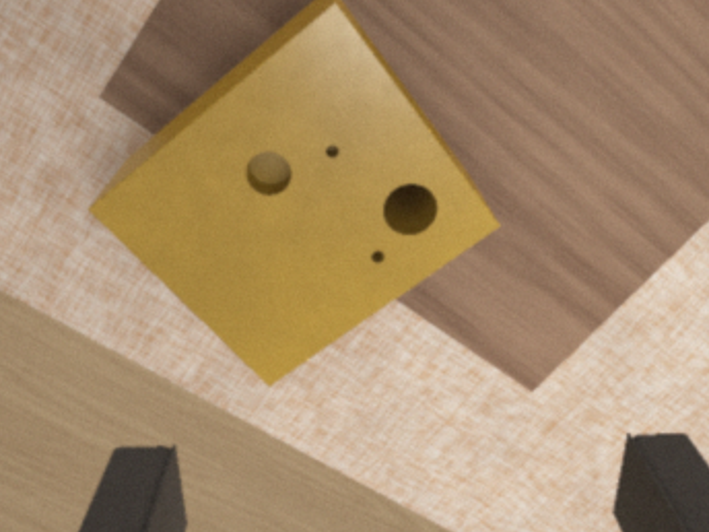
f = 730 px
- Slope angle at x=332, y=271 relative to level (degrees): 0
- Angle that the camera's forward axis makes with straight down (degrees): 25
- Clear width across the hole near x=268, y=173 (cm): 2
